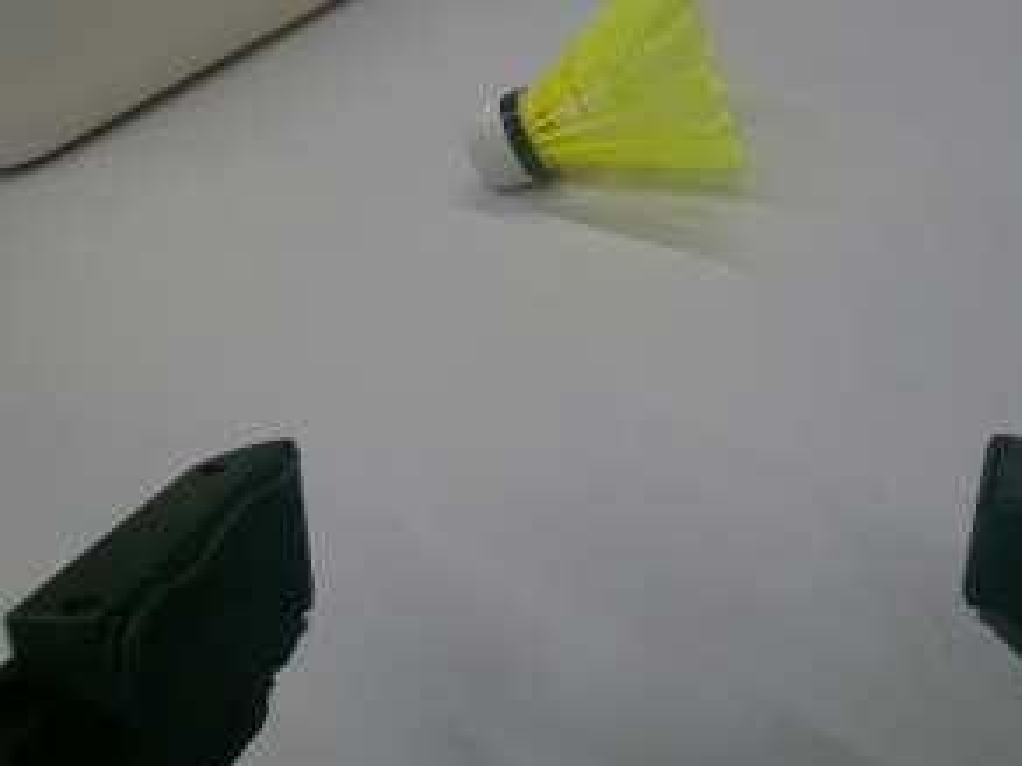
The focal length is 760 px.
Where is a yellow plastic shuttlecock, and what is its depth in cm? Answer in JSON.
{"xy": [621, 110], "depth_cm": 21.4}
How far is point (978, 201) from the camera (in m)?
0.206
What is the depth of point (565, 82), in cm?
21.8
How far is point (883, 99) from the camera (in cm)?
24.9
